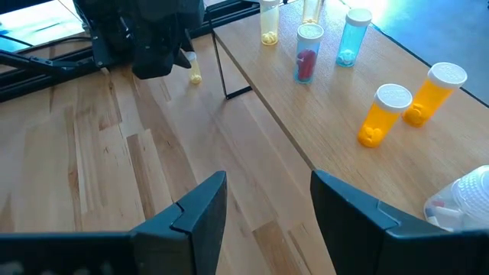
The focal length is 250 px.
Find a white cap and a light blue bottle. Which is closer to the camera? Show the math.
White cap: at (447, 75), depth ≈ 20.2 cm
Light blue bottle: at (359, 15), depth ≈ 25.6 cm
Comparison: 20.2 < 25.6
Closer: white cap
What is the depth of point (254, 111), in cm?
45.8
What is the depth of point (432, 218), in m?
0.197
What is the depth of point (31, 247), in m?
0.034
